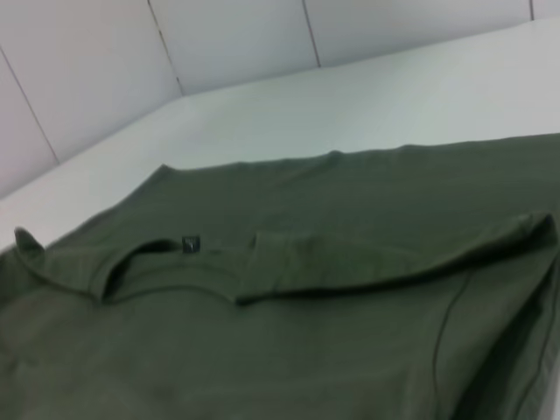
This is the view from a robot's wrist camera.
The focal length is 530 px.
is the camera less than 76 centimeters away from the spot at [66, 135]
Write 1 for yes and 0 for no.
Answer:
0
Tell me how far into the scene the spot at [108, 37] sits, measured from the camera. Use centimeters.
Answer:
About 114.2 centimeters.
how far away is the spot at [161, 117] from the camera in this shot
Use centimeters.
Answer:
Somewhere near 115.0 centimeters.
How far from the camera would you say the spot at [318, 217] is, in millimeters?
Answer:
482 millimeters.
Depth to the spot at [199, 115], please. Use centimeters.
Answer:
105.1 centimeters from the camera.
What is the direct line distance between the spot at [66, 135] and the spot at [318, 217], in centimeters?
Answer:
Straight line: 76.3 centimeters.
